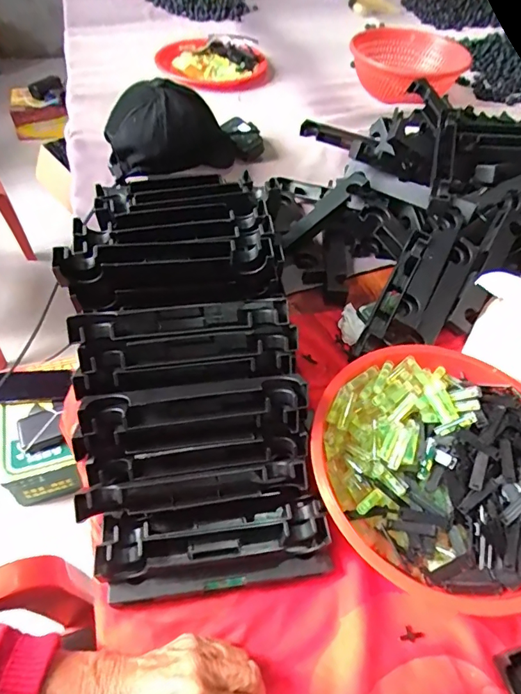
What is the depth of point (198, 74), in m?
1.048
